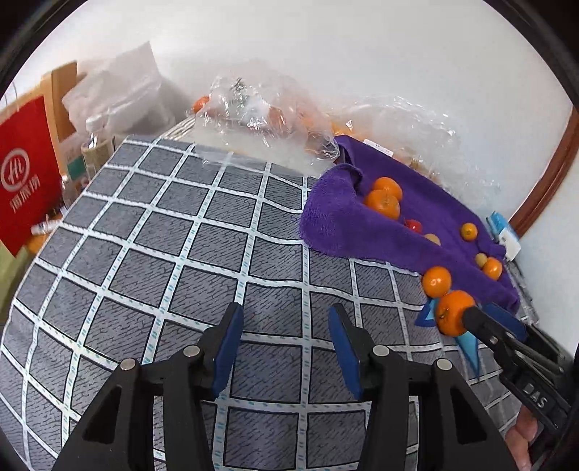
The distance between the lens and the surface at (x=308, y=426) is 8.8 cm.
Relative to the camera, the surface at (x=206, y=173) sits at a depth of 19.0 cm.
The distance between the lens and the surface at (x=346, y=114) is 33.4 cm.
The surface at (x=448, y=209) has a depth from the camera of 32.8 cm.
The direct distance between the surface at (x=346, y=114) and the surface at (x=308, y=426) works out to 42.5 cm.
The surface at (x=214, y=342) appears at a camera distance of 7.9 cm.
